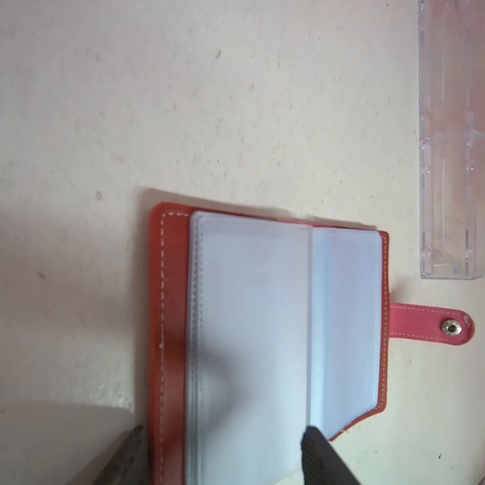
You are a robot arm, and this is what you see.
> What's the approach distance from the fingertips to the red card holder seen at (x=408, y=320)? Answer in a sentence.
The approach depth from the fingertips to the red card holder seen at (x=408, y=320) is about 4in.
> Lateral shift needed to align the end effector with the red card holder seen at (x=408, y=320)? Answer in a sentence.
The side offset from the fingertips to the red card holder seen at (x=408, y=320) works out to 5in right.
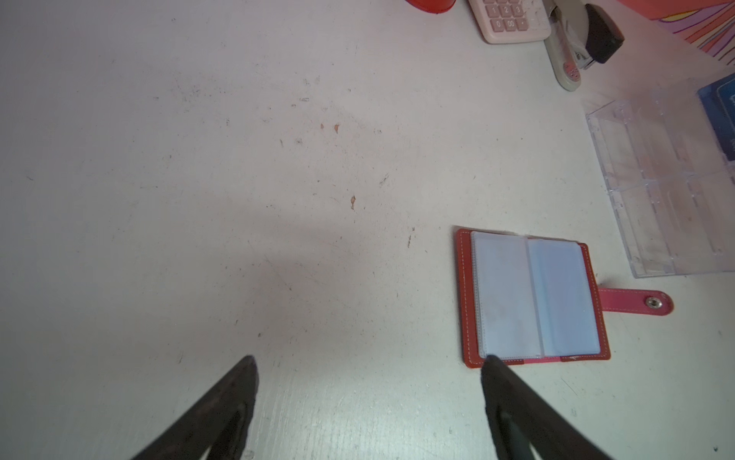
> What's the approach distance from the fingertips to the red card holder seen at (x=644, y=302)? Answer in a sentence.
The approach depth from the fingertips to the red card holder seen at (x=644, y=302) is about 5in.
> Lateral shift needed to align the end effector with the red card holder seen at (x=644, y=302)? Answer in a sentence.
The side offset from the fingertips to the red card holder seen at (x=644, y=302) works out to 10in right.
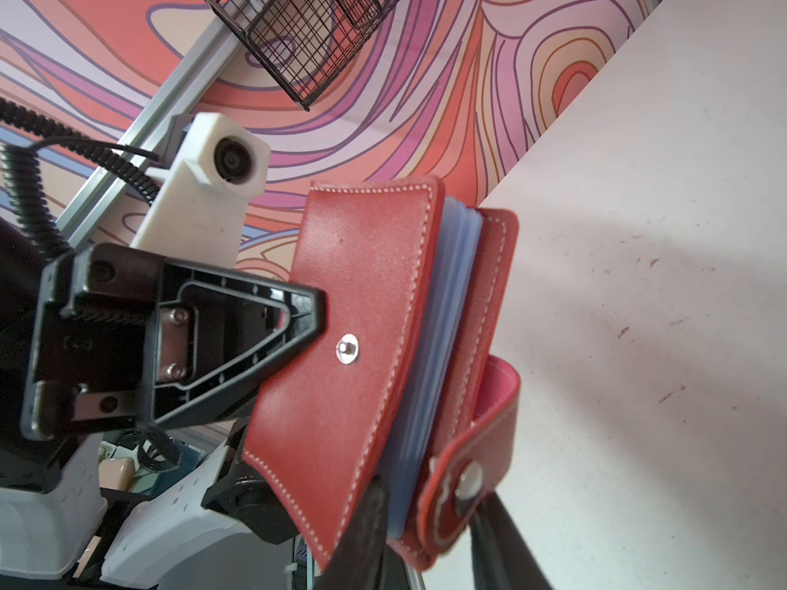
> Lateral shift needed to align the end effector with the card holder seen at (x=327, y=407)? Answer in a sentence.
The side offset from the fingertips to the card holder seen at (x=327, y=407) works out to 1in left.
